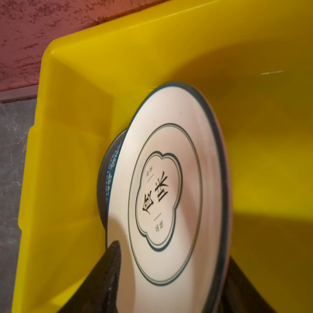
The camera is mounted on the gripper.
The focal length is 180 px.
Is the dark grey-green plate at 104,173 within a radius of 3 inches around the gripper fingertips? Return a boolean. false
